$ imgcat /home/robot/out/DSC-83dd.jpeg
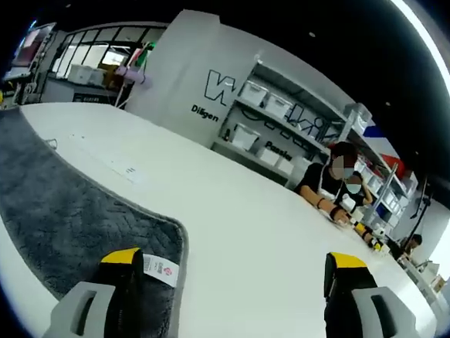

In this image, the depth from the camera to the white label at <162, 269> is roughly 5.1 inches.
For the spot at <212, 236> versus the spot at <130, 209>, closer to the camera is the spot at <130, 209>.
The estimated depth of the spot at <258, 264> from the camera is 8.8 inches.
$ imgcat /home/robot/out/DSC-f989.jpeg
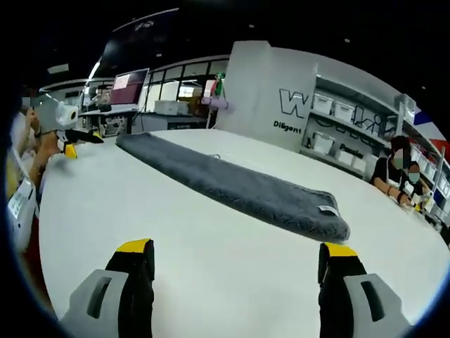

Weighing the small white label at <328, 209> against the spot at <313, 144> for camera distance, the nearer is the small white label at <328, 209>.
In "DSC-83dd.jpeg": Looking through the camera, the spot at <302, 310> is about 5.8 inches away.
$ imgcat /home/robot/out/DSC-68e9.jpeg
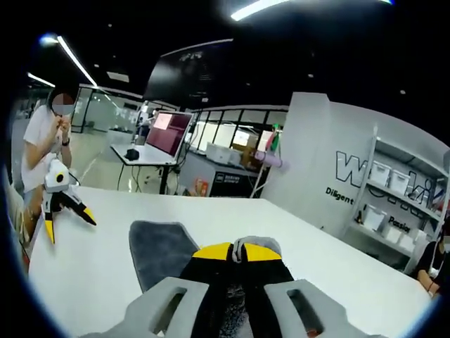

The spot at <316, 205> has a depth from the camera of 85.6 inches.
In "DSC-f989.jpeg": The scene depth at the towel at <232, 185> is 11.8 inches.
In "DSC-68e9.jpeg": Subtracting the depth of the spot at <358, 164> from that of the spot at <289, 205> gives 27.8 inches.
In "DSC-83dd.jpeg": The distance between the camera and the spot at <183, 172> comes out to 17.1 inches.
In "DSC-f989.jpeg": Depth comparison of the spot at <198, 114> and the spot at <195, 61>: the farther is the spot at <195, 61>.
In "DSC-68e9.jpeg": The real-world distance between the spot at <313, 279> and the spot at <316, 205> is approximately 86.3 inches.
